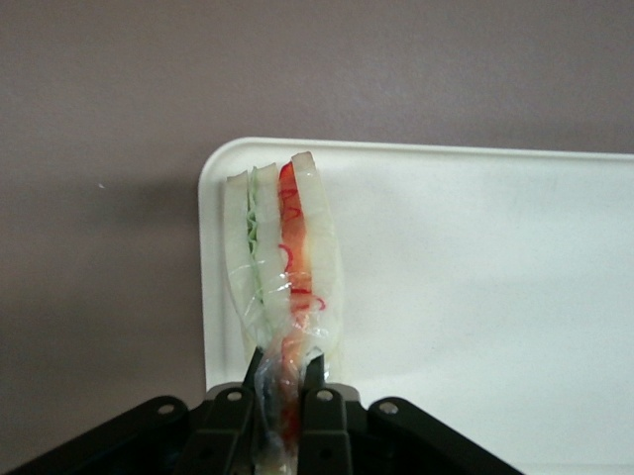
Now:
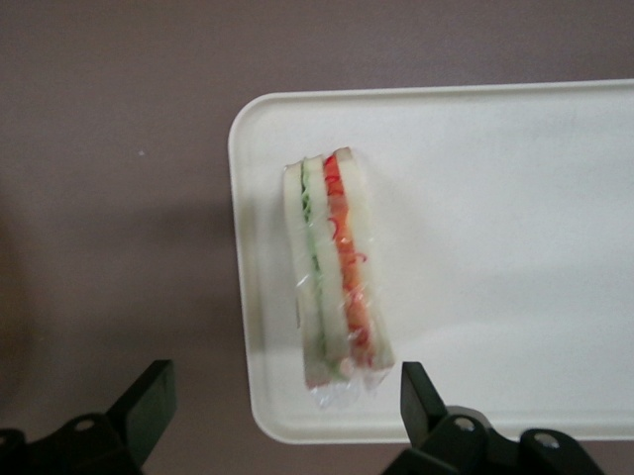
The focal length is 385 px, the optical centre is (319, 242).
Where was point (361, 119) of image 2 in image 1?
[343, 169]
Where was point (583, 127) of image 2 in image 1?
[563, 194]
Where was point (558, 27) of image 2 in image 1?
[545, 95]
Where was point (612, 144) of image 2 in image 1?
[588, 213]
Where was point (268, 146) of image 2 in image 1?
hidden
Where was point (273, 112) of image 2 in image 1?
[251, 155]
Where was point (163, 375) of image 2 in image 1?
on the gripper
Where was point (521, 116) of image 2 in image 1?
[504, 179]
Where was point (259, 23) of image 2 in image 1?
[240, 60]
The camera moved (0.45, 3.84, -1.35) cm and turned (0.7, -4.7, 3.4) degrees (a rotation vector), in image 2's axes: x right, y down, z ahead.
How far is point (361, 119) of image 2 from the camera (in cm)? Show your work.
Match in image 1: (343, 169)
Lens distortion: small
Corrected for the turn = (343, 169) rotated by (-0.7, 4.7, -3.4) degrees = (371, 171)
Shift in y = 171 − 119 = 52 px
Pixels from centre = 171 − 242 = -71 px
Depth = (focal length × move down − pixels from centre × move ahead) / shift = (385 × 3.84 − (-71) × (-1.35)) / 52 = (1478.4 − 95.85) / 52 = 1382.55 / 52 = 26.6 cm
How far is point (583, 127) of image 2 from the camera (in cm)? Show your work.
Match in image 1: (563, 194)
Lens distortion: small
Corrected for the turn = (563, 194) rotated by (-0.7, 4.7, -3.4) degrees = (606, 180)
Shift in y = 180 − 127 = 53 px
Pixels from centre = 180 − 242 = -62 px
Depth = (focal length × move down − pixels from centre × move ahead) / shift = (385 × 3.84 − (-62) × (-1.35)) / 53 = (1478.4 − 83.7) / 53 = 1394.7 / 53 = 26.3 cm
